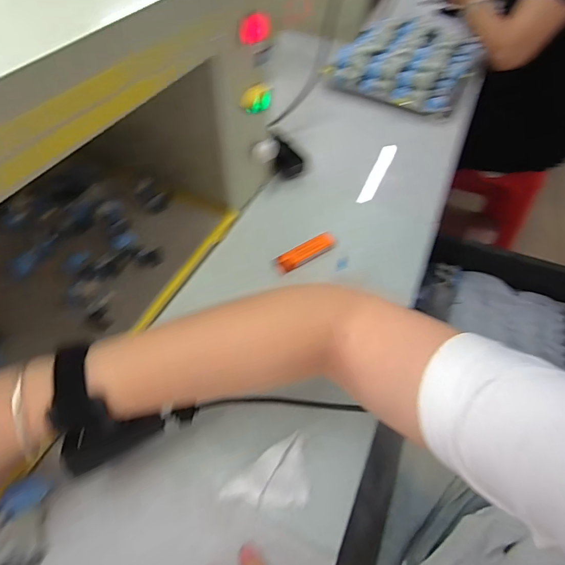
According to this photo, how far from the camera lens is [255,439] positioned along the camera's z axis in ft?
1.166

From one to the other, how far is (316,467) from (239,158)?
13.71 inches

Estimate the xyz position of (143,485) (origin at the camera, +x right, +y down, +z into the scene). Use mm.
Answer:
(-115, 169, 347)

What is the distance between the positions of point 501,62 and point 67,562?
3.586 ft

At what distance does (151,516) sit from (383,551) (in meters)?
0.267

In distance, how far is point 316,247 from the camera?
479mm

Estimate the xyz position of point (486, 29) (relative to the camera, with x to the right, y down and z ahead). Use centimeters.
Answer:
(46.4, -57.4, 80.9)

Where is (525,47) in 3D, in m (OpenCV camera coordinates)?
(0.521, -0.505, 0.763)

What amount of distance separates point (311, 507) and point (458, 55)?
83.5cm

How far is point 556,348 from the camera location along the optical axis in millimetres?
809

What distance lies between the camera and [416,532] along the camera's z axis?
0.450 meters

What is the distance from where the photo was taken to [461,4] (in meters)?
0.863

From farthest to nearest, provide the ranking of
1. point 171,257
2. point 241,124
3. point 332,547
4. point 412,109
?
point 412,109 → point 171,257 → point 241,124 → point 332,547

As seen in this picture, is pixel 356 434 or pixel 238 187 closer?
pixel 356 434

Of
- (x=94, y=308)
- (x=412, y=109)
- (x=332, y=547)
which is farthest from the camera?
(x=412, y=109)

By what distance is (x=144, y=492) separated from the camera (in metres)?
0.345

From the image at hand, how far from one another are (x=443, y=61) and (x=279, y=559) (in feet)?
2.675

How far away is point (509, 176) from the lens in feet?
3.408

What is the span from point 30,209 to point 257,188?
286 millimetres

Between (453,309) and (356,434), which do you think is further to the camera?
(453,309)

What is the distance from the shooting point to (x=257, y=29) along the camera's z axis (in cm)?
38.0

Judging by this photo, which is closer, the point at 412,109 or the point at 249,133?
the point at 249,133

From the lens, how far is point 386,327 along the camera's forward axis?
262 millimetres
